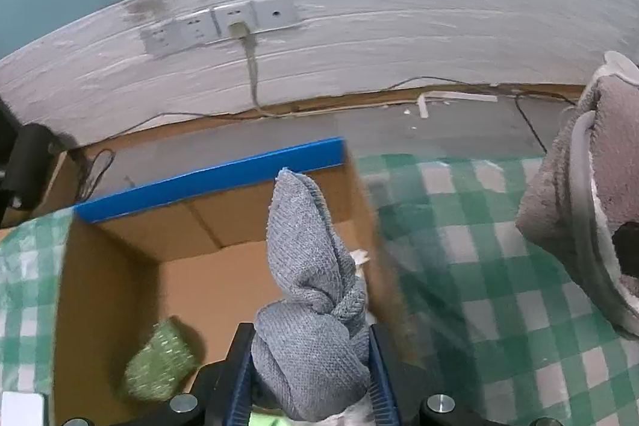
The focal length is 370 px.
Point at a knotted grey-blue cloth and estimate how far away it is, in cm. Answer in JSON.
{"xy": [309, 346], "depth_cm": 9.8}
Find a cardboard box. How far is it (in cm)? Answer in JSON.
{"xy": [179, 246], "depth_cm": 32.6}
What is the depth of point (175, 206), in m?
0.28
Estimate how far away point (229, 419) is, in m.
0.07
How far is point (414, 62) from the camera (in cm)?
80.3
